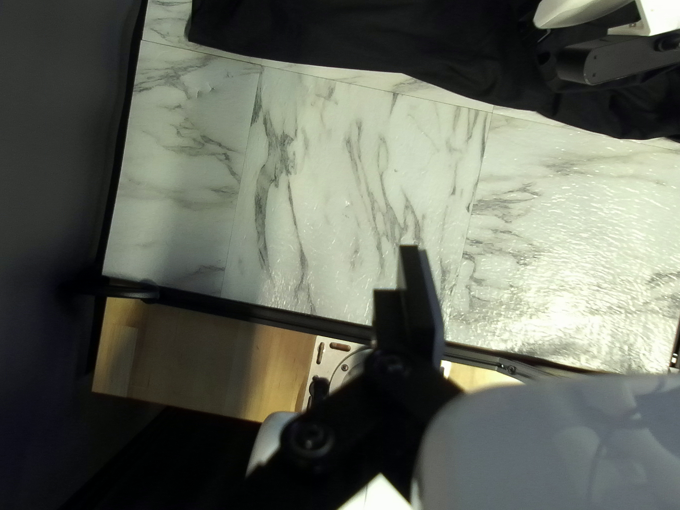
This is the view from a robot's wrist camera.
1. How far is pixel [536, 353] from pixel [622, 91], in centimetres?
35.6 centimetres
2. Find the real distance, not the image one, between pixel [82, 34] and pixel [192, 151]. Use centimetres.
17.2 centimetres
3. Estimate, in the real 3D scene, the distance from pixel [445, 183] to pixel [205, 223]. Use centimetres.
32.0 centimetres
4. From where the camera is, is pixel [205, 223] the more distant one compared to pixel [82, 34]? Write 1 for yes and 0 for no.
1
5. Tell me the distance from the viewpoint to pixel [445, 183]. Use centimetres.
67.3 centimetres
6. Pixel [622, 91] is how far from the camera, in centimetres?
64.0 centimetres
